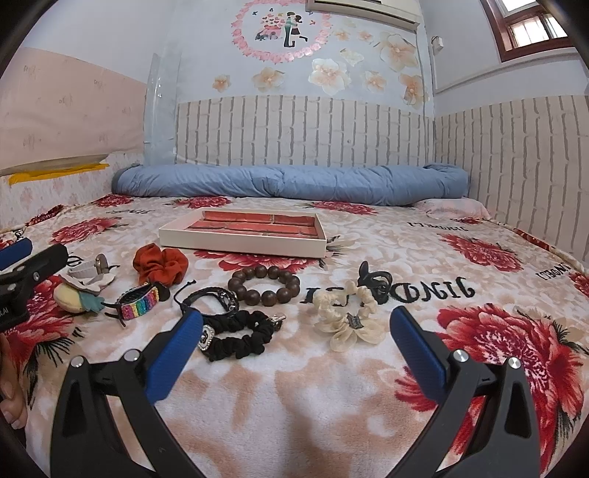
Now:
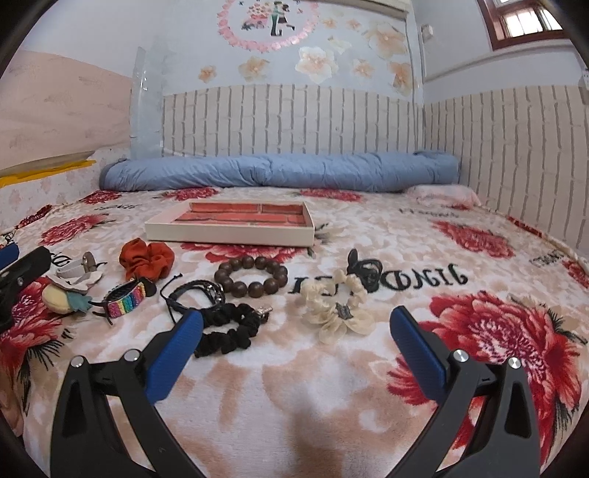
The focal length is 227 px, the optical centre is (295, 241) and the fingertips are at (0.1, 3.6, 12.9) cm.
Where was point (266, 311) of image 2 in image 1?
[279, 319]
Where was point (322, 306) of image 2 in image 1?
[334, 316]
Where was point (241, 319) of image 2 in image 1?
[255, 326]
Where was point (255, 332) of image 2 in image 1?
[269, 338]
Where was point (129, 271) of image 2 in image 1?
[143, 275]
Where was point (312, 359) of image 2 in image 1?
[323, 366]
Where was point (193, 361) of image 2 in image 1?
[206, 364]
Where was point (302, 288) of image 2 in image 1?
[314, 297]
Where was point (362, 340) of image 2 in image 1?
[372, 349]
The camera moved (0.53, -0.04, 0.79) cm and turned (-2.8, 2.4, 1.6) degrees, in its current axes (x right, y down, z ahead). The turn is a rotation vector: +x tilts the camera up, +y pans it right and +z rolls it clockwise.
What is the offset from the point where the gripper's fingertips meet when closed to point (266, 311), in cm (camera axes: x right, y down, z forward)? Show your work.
Match in image 1: (279, 319)
Lens distortion: small
Corrected for the turn = (279, 319) rotated by (2.8, -2.4, -1.6) degrees = (272, 308)
Shift in x = 272 - 266 = 6 px, too small to triangulate
Depth by eye ~ 19.8 cm
Right of the camera ~ -2.6 cm
Down from the camera ~ 6.4 cm
Offset = (right, down, depth) - fingertips = (-2.6, 6.4, 19.8) - (0.1, 3.6, 12.9) = (-2.7, 2.8, 6.9) cm
Between the fingers? no
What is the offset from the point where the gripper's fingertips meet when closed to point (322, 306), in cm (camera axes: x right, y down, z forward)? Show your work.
Match in image 1: (334, 316)
Lens distortion: small
Corrected for the turn = (334, 316) rotated by (2.8, -2.4, -1.6) degrees = (326, 302)
Shift in x = 326 - 322 = 4 px, too small to triangulate
Depth by eye ~ 19.8 cm
Right of the camera ~ 2.4 cm
Down from the camera ~ 5.9 cm
Offset = (right, down, depth) - fingertips = (2.4, 5.9, 19.8) - (0.1, 3.6, 12.9) = (2.3, 2.3, 6.9) cm
Between the fingers? no
